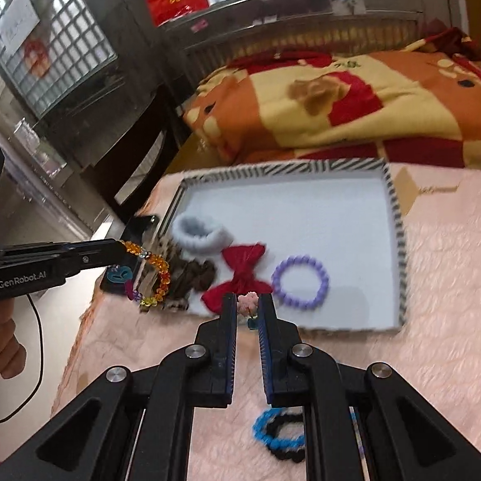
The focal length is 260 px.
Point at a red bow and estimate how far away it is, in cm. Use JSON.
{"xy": [240, 258], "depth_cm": 31.7}
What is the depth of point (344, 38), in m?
0.44
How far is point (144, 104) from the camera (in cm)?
72.1
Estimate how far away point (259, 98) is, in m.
0.37
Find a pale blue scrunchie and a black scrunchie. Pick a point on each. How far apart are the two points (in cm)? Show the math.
Pale blue scrunchie: pixel (196, 234), depth ~ 34.8 cm
Black scrunchie: pixel (281, 420), depth ~ 19.7 cm
Offset in the image plane ~ 20.5 cm
Depth offset = 34.8 - 19.7 = 15.1 cm
Total distance = sqrt(offset in the image plane**2 + depth offset**2) = sqrt(20.5**2 + 15.1**2) = 25.5 cm
